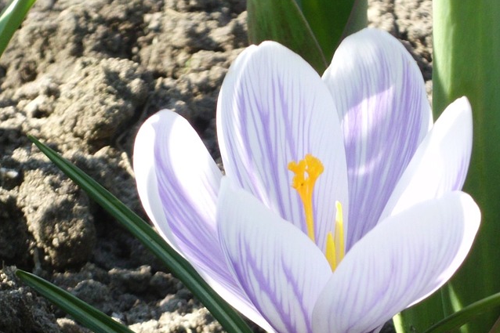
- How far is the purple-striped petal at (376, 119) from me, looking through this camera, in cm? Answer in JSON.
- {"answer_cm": 26.3}
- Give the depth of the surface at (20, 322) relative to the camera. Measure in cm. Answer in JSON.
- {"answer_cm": 32.2}
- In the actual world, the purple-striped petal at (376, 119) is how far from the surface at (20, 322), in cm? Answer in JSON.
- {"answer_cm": 10.9}
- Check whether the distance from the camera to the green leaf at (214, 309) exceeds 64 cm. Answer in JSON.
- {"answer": false}
